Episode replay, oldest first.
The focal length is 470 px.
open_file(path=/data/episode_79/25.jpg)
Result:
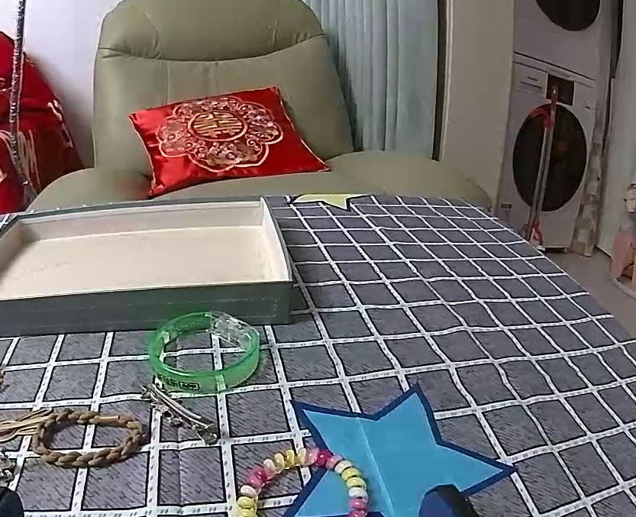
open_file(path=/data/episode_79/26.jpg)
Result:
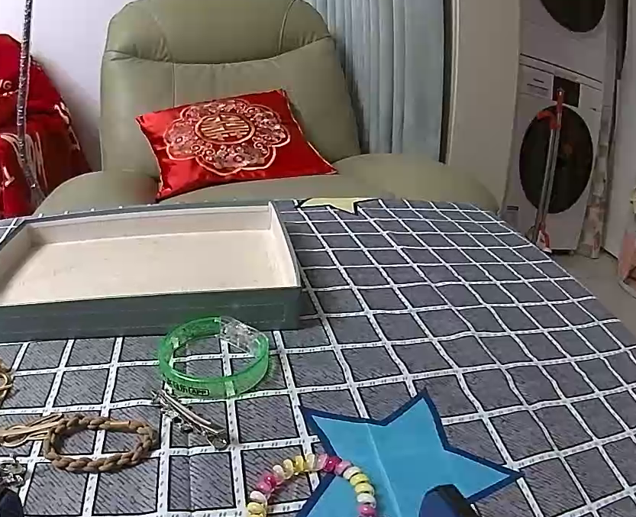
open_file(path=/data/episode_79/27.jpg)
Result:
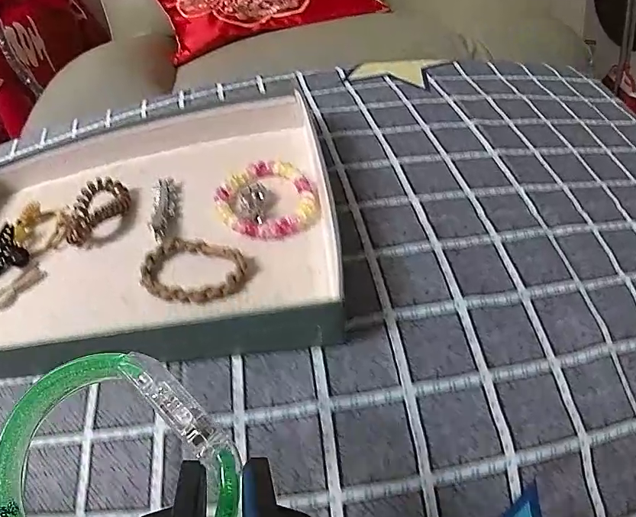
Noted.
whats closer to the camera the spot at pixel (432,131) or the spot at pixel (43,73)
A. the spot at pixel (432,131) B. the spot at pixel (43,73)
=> A
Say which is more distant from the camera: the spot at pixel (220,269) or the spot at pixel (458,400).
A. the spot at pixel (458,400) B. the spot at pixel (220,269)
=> B
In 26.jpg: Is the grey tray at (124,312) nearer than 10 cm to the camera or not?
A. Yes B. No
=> B
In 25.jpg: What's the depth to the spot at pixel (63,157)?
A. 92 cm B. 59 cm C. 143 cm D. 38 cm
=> C
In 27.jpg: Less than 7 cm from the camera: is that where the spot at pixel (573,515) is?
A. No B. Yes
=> A
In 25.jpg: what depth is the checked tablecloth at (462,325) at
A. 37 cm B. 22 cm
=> A
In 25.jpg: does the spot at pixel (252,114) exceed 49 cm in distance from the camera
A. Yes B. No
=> A
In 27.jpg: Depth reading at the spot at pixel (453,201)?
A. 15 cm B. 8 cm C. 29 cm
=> C
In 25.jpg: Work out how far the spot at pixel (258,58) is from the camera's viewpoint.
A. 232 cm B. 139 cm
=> B
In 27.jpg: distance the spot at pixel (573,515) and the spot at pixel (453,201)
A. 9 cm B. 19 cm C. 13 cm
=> B
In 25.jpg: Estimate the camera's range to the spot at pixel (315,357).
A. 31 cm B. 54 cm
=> A
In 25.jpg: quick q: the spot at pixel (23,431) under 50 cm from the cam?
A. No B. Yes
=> B
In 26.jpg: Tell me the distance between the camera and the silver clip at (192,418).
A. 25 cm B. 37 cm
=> A
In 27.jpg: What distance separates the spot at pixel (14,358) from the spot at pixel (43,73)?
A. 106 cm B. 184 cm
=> A
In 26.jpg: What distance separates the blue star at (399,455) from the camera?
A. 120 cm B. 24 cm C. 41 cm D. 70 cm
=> B
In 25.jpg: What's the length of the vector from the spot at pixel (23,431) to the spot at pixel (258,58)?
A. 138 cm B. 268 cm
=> A
